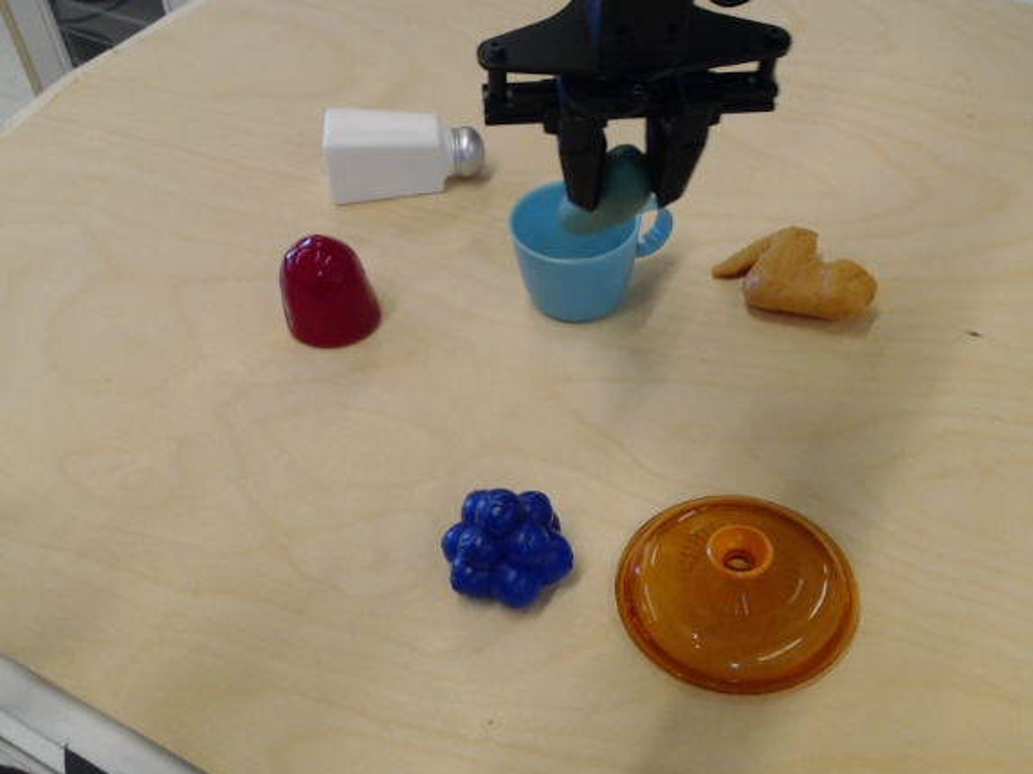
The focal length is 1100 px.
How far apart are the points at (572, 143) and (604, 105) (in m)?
0.017
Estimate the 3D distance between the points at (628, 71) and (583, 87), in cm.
1.8
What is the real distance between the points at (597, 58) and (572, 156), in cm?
3.7
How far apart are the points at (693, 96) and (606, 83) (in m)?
0.030
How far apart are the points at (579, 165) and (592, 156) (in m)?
0.006
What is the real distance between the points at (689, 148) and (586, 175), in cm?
3.7
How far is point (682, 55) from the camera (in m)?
0.347
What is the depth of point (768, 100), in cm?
37.8
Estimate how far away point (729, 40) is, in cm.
35.9
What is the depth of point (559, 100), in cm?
36.2
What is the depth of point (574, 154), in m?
0.375
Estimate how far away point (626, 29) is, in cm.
33.6
